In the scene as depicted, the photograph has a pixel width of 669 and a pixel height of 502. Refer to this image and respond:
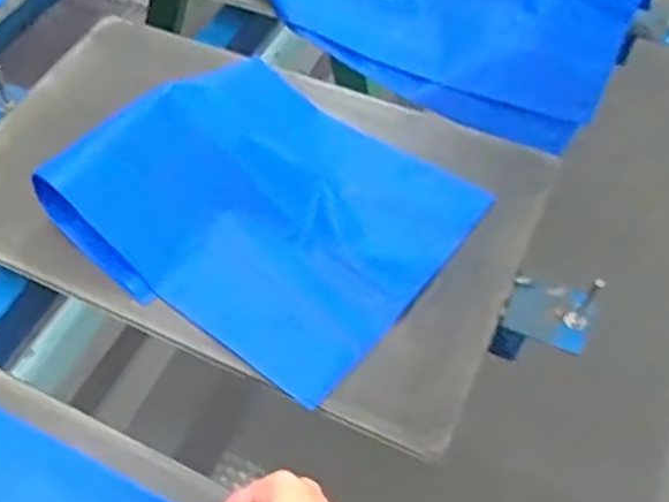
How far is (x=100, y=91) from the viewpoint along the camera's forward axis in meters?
0.992

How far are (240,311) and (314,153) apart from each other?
21.2cm

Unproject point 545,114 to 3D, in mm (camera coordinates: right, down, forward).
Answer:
(252, -167, 1043)

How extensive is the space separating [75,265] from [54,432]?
0.195 metres

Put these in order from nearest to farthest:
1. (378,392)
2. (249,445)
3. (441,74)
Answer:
(378,392) → (441,74) → (249,445)

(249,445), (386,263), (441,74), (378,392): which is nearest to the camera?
(378,392)

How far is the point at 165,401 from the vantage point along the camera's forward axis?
1522 millimetres

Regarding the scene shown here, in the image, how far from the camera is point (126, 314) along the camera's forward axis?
0.772 m

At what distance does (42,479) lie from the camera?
641mm

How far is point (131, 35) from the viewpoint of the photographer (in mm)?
1016

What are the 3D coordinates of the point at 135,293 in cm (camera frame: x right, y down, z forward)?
(-20.1, 4.2, 78.2)

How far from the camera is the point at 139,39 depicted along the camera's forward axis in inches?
39.89

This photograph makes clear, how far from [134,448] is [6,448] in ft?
0.366

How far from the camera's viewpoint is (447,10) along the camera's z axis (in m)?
1.056

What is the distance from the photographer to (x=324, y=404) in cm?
71.8

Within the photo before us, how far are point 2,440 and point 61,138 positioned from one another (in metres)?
0.437

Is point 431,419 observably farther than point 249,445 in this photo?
No

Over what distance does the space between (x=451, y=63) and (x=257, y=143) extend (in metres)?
0.312

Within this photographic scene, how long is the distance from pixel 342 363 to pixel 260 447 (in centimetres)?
88.7

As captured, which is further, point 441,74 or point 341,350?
point 441,74

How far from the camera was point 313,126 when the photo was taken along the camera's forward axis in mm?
917

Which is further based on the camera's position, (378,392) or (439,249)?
(439,249)

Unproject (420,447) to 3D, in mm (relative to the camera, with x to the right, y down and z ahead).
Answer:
(72, 172, 713)
